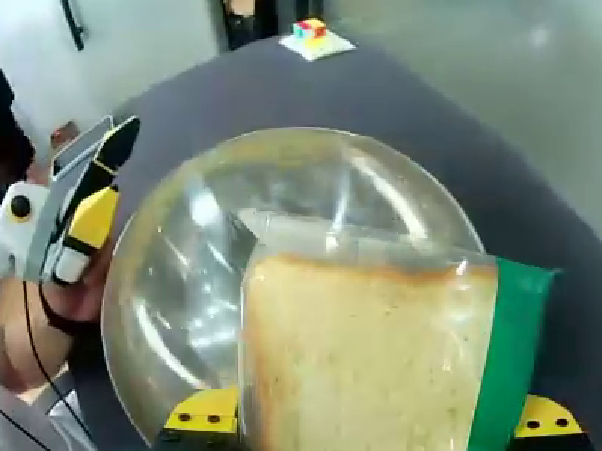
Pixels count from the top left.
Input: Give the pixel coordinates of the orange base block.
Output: no orange base block in this image
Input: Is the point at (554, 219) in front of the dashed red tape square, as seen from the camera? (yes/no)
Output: not in view
